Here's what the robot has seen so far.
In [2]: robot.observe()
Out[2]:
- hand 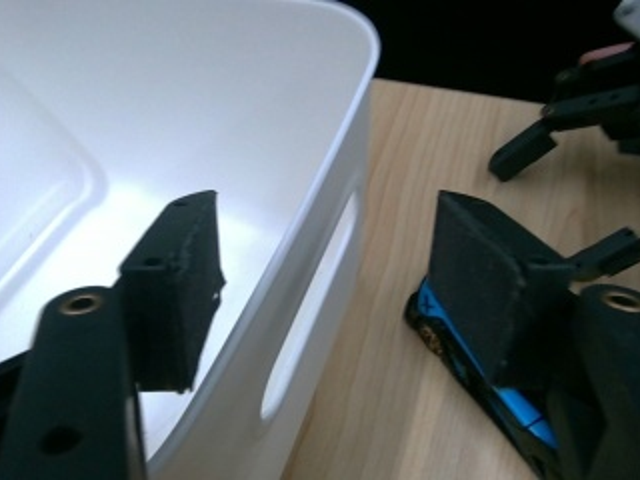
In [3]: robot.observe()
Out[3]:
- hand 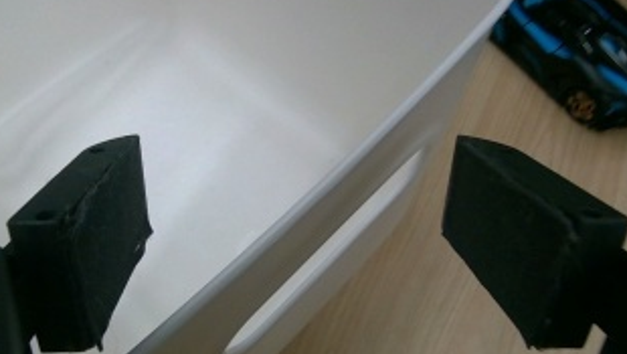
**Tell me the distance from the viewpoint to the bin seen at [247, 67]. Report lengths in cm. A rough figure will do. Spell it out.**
twenty-seven centimetres

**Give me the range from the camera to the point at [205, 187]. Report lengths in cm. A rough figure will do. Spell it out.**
twenty-four centimetres

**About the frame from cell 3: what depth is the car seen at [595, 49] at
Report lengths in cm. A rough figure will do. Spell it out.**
twenty-five centimetres

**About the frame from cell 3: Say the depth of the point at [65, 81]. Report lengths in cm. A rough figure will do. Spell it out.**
twenty-six centimetres

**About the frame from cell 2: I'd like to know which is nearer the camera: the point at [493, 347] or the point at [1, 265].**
the point at [493, 347]

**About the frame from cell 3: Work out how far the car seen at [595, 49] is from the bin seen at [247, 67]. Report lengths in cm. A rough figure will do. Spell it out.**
nineteen centimetres

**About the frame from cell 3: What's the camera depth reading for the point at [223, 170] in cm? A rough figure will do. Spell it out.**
twenty-five centimetres

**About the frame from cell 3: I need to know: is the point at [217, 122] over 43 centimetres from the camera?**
no

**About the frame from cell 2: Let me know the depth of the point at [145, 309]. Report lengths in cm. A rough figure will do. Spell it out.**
eight centimetres

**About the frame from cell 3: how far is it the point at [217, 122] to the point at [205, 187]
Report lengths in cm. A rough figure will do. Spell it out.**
four centimetres

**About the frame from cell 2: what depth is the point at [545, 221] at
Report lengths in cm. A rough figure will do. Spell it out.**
twenty-seven centimetres

